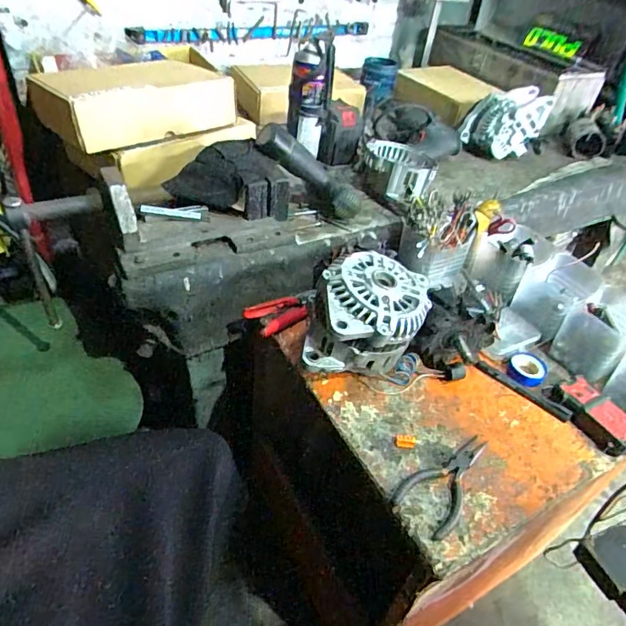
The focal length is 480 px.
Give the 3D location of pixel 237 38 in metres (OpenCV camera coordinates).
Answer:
(-0.192, -0.703, 1.229)

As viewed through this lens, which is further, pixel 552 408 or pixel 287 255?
pixel 287 255

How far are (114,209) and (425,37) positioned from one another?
1281 millimetres

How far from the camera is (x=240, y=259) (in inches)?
28.45

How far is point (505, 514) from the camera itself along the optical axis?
0.524 meters

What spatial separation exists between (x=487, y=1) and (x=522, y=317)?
129.2 cm

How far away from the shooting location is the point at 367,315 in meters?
0.564

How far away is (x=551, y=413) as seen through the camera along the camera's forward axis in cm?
64.1

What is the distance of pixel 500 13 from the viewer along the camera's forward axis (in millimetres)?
1535

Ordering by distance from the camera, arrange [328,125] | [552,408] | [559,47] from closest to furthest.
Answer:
[552,408], [328,125], [559,47]

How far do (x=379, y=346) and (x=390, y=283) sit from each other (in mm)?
85

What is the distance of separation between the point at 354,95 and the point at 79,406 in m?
0.919

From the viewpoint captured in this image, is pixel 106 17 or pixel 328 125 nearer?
pixel 328 125

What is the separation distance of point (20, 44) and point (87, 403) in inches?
30.54

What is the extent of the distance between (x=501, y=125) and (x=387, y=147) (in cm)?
28.9

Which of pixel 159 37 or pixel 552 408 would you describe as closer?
pixel 552 408

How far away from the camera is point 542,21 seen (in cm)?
142.4

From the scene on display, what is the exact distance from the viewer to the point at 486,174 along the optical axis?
1037 millimetres

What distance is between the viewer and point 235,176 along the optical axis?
71.4cm

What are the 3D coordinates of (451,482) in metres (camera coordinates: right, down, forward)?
(0.158, 0.193, 0.546)

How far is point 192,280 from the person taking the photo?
690 mm

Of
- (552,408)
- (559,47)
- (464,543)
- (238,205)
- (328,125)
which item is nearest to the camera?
(464,543)

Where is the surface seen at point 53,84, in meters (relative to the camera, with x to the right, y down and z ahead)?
(-0.406, -0.357, 0.749)
